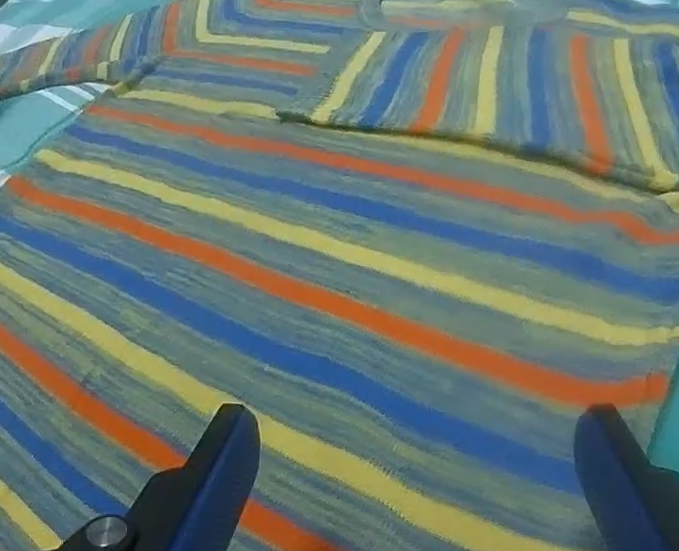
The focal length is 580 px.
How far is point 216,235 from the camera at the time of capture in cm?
24.8

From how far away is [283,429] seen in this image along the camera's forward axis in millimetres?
176

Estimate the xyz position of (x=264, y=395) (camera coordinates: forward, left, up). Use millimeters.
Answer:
(186, 25, -39)

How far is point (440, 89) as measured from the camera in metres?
0.30

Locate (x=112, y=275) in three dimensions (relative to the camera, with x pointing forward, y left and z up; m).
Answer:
(0.240, 0.100, -0.001)

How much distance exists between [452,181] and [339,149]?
0.06 m

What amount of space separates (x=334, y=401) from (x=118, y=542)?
0.356ft

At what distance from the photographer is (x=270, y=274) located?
8.87 inches

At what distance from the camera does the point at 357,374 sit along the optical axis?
7.29 inches

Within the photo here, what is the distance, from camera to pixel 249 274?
0.23 meters

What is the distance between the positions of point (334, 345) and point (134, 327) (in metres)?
0.08

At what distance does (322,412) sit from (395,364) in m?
0.03

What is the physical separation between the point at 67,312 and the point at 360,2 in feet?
1.02

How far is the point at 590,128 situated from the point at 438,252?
0.370 feet

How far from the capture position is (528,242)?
21.2 cm

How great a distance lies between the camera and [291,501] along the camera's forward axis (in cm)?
15.9

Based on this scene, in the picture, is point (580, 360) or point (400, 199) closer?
point (580, 360)

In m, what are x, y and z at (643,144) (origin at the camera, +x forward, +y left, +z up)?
(0.242, -0.143, 0.063)

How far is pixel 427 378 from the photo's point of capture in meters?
0.18

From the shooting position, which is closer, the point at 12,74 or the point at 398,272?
the point at 398,272

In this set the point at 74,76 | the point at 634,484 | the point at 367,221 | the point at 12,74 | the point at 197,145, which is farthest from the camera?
the point at 12,74

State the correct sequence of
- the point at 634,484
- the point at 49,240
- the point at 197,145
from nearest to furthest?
the point at 634,484 → the point at 49,240 → the point at 197,145

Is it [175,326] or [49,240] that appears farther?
[49,240]
